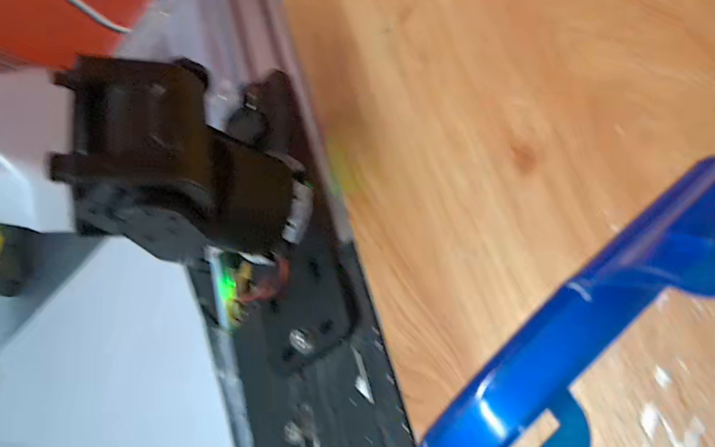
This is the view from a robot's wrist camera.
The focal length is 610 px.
I need to know which is nearer the camera, the spot at pixel (206, 380) or the blue lid seen at (636, 297). the blue lid seen at (636, 297)
Figure out whether the spot at pixel (498, 20) or the spot at pixel (80, 188) is nearer the camera. the spot at pixel (80, 188)
The blue lid seen at (636, 297) from the spot at pixel (411, 189), distance? 27cm
